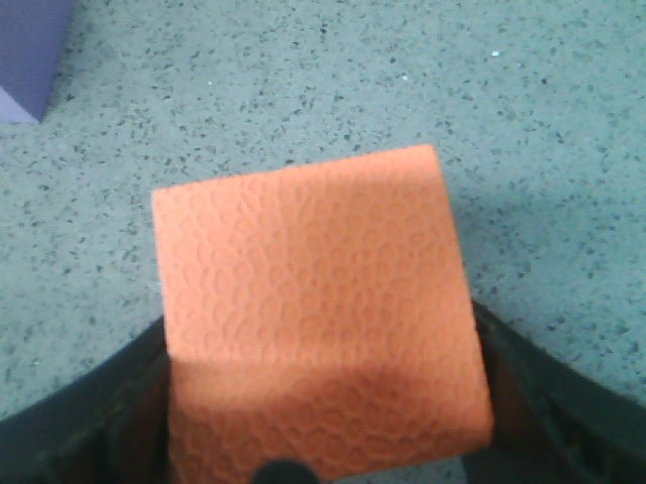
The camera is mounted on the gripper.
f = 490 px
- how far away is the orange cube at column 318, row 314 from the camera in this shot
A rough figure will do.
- ~9 cm
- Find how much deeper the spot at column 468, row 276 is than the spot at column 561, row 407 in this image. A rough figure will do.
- ~9 cm
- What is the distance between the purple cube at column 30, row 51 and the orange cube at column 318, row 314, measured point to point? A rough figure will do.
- ~15 cm
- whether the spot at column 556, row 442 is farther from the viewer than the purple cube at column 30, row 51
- no
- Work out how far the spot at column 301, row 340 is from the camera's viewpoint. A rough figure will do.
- ~9 cm
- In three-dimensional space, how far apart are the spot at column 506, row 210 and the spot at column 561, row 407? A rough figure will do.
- ~10 cm
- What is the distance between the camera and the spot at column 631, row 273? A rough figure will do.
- ~16 cm
